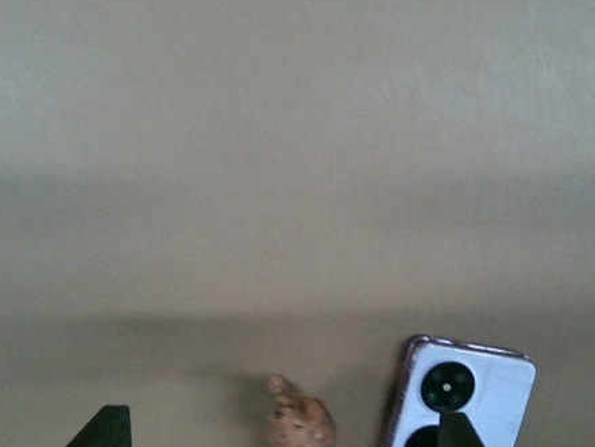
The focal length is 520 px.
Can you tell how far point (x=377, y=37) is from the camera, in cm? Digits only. 27.4
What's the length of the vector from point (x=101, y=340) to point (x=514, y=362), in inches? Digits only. 9.2
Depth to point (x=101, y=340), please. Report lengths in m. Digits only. 0.292
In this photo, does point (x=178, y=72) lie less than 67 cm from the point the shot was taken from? Yes
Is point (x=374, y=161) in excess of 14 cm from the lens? Yes
